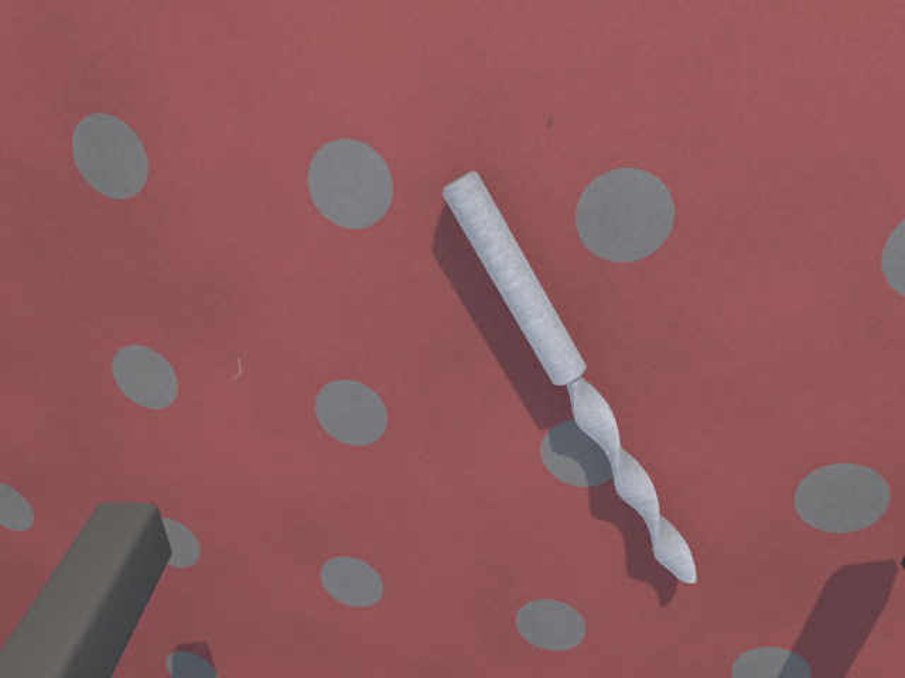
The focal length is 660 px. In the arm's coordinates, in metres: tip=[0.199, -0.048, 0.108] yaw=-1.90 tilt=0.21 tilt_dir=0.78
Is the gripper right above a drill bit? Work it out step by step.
Drill bit: at (562, 359)
Where the gripper would land: (544, 457)
Error right in the image ≈ 0.002 m
Error up in the image ≈ 0.022 m
Image right, in the arm's axes = (cos(yaw), sin(yaw)) = (cos(-1.90), sin(-1.90)) = (-0.323, -0.946)
Image up, in the arm's axes = (-sin(yaw), cos(yaw)) = (0.946, -0.323)
Move = error right × image right + error up × image up = 0.002 × (-0.323, -0.946) + 0.022 × (0.946, -0.323) = (0.020, -0.009) m
Target = tip + move = (0.199, -0.048) + (0.020, -0.009) = (0.219, -0.057) m
Length of the move = √(0.020² + (-0.009)²) = 0.022 m
Lined up (within 0.02 m)? 0.022 ≥ 0.02, so no
